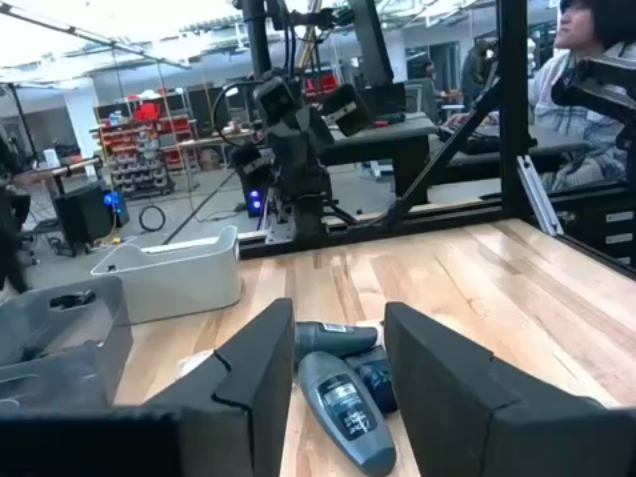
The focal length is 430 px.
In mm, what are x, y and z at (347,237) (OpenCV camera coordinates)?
(38, -1, 567)

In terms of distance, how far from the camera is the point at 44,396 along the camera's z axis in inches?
14.58

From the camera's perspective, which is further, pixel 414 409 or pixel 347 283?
pixel 347 283

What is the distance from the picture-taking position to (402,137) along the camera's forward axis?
28.94 inches

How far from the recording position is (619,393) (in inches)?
10.69

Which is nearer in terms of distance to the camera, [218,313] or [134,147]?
[218,313]

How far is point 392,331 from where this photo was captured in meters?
0.098

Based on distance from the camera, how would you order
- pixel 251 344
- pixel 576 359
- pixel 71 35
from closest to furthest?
pixel 251 344 → pixel 576 359 → pixel 71 35

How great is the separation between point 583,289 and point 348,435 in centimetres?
24.7

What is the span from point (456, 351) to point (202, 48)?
4.021 metres

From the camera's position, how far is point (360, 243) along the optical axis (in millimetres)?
547

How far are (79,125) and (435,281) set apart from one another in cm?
410.3

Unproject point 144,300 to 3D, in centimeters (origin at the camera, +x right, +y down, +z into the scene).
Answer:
(-19.5, 7.0, 47.5)

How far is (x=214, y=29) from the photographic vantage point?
3.567m

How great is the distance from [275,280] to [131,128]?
3710mm

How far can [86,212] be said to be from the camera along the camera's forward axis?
10.396 feet

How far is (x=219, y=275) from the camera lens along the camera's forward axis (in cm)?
46.9
